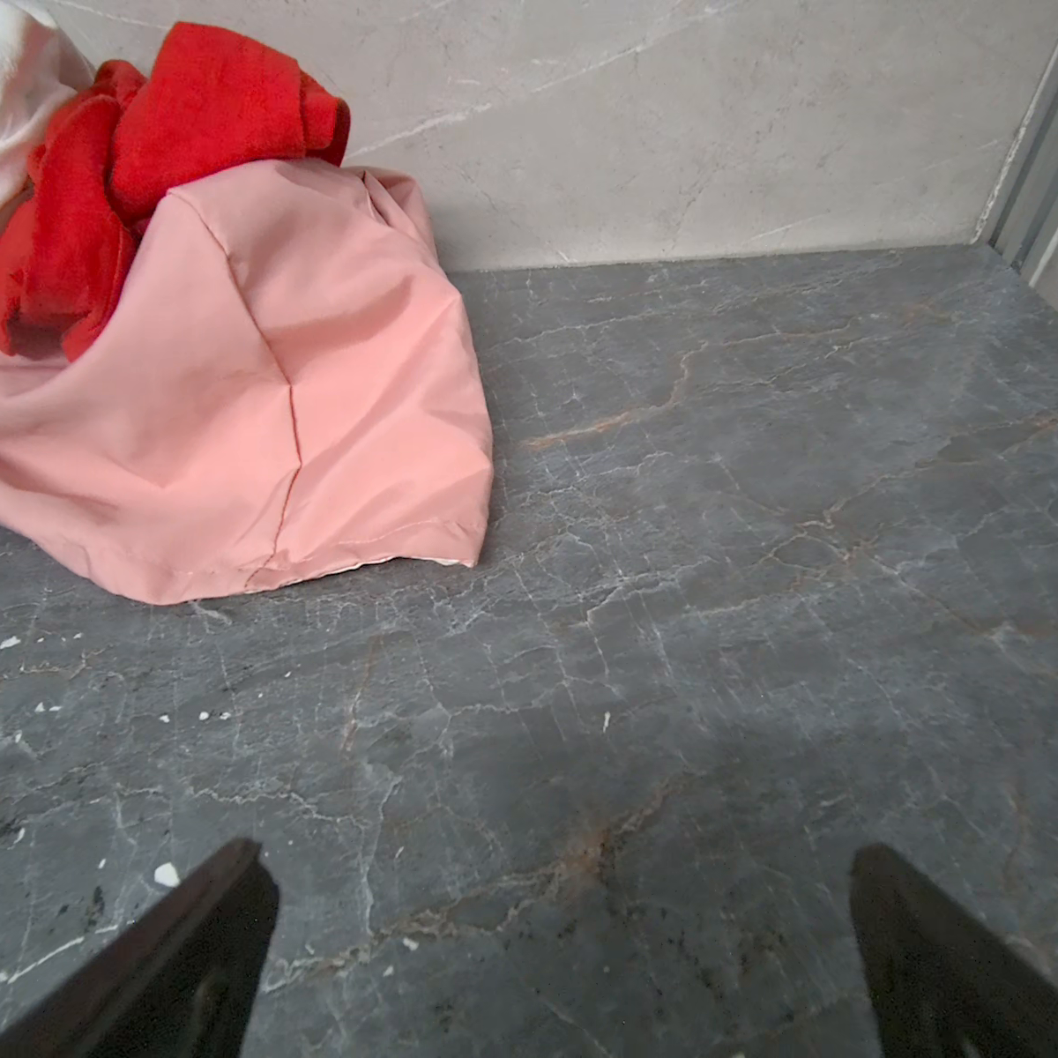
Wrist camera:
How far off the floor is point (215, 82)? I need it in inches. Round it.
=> 5 inches
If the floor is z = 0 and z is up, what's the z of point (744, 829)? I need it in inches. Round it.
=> 0 inches
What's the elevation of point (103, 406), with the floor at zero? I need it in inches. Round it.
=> 2 inches
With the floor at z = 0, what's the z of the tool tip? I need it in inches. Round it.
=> 3 inches
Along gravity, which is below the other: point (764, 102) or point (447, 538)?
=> point (447, 538)
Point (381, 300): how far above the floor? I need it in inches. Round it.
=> 2 inches
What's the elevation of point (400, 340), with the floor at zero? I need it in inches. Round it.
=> 2 inches
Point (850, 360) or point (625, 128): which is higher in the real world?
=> point (625, 128)
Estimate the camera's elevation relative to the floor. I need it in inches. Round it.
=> 7 inches
